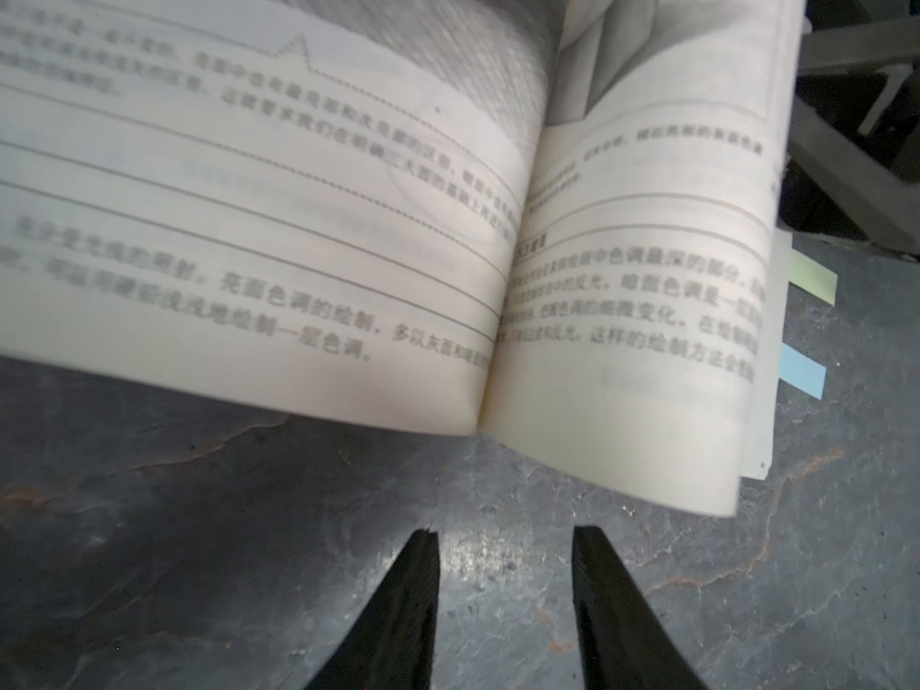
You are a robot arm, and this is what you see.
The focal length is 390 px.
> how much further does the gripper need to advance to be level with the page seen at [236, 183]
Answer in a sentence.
The approach-axis offset between the TCP and the page seen at [236, 183] is 2.2 centimetres.
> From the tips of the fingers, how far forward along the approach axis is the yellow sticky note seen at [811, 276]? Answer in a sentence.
The approach depth from the fingertips to the yellow sticky note seen at [811, 276] is about 17.5 centimetres.
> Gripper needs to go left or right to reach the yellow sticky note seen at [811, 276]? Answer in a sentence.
To reach the yellow sticky note seen at [811, 276], the hand has to go right.
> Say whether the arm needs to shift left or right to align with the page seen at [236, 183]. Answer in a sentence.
In this image, the page seen at [236, 183] sits on the gripper's left.
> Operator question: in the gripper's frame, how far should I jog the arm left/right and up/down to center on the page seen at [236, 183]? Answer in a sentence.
The sideways and vertical offset from the gripper's axis to the page seen at [236, 183] is 5.4 centimetres to the left and 7.8 centimetres up.
